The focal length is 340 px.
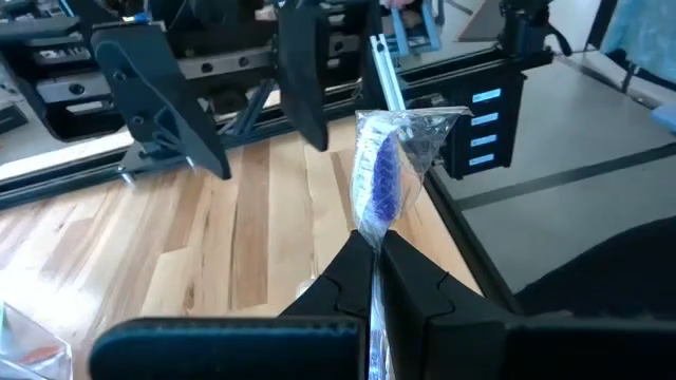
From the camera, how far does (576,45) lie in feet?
7.768

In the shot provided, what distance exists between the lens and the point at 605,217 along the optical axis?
1271 mm

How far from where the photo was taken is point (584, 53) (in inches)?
90.71

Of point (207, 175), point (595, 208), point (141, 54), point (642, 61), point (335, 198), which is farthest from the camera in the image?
point (642, 61)

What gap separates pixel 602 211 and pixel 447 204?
1295 mm

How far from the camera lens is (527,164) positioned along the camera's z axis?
1.578 meters

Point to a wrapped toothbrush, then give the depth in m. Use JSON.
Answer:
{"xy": [377, 173], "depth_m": 0.089}

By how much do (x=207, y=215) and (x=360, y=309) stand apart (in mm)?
410

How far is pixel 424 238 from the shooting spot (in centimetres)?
33.2

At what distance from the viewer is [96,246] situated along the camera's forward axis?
0.432 metres

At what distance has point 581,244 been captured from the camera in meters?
1.208

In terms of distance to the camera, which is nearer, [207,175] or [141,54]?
[141,54]

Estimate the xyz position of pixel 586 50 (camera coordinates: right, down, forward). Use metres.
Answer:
(1.668, -0.968, 2.291)

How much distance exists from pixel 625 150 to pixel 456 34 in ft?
5.768

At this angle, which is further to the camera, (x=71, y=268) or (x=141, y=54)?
(x=71, y=268)

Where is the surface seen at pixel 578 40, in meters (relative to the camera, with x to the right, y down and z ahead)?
(1.652, -1.059, 2.349)

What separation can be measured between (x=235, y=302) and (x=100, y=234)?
0.843 ft

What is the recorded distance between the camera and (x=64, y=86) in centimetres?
16.1
